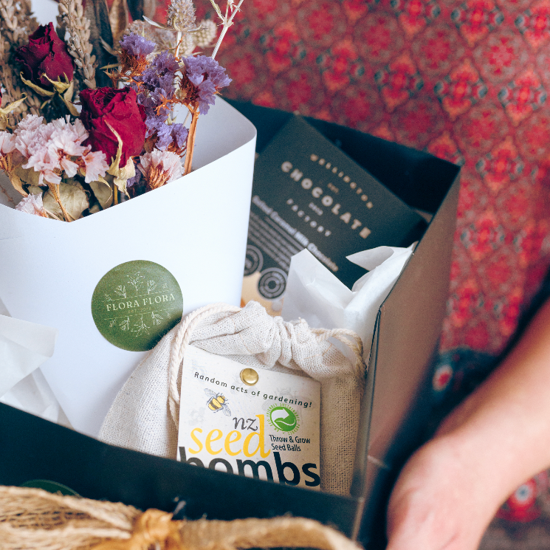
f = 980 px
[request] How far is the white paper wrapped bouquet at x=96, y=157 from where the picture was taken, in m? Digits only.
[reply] 0.433
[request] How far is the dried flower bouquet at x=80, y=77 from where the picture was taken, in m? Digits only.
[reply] 0.480
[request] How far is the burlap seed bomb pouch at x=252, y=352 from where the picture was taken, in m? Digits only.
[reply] 0.470
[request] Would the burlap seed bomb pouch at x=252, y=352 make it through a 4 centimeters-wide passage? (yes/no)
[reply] no
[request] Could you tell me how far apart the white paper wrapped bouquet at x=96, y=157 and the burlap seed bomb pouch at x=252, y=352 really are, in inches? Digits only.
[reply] 4.7
